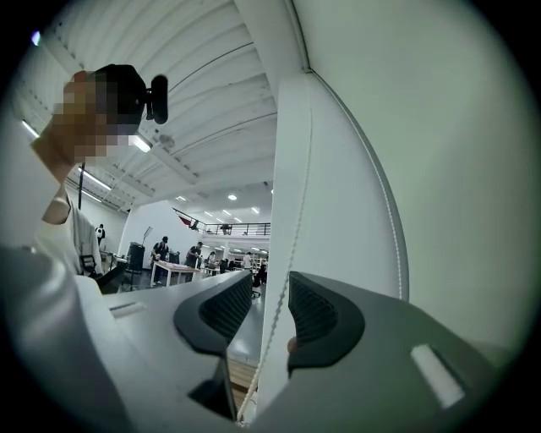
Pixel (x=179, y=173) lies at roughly 6 ft from the camera.
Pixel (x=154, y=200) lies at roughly 9 ft from the camera.
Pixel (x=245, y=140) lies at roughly 5 ft from the camera.
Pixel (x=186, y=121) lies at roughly 4 ft from the camera.
